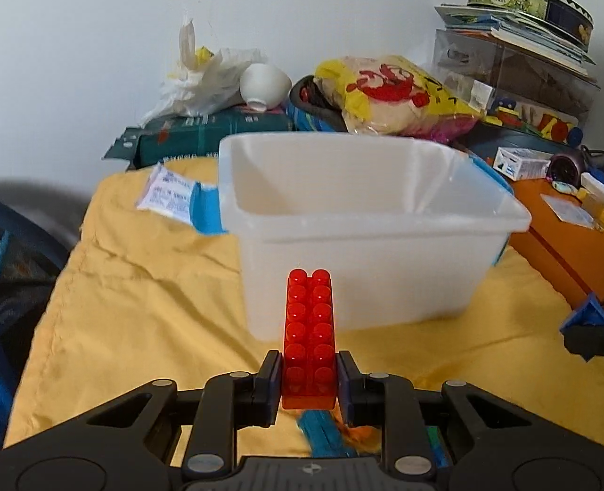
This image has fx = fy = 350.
the long red studded brick @ <309, 337> z-depth (cm): 14.8
the white plastic bin @ <355, 247>–point <62, 347> distance (cm): 28.2
the yellow cloth @ <143, 304> z distance from camera (cm): 31.7
d(the orange box @ <577, 252>, point <273, 17>) (cm): 68.5
the white plastic bin @ <355, 247> vs point <177, 220> closest: white plastic bin @ <355, 247>
depth reading for the orange box @ <577, 252> (cm): 36.7
Euclidean the yellow cloth @ <143, 304>–the long red studded brick @ <309, 337> (cm): 23.3
